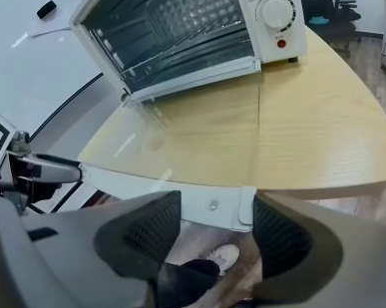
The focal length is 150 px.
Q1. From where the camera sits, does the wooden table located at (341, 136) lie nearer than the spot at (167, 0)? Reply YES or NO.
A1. YES.

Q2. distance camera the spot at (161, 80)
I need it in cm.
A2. 30.6 centimeters.

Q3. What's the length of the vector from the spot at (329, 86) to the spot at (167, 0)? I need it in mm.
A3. 489 millimeters.

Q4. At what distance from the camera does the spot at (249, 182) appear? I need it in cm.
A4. 12.9 centimeters.

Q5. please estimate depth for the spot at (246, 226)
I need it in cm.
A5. 10.5 centimeters.

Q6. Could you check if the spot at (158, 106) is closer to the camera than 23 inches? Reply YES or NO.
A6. YES.

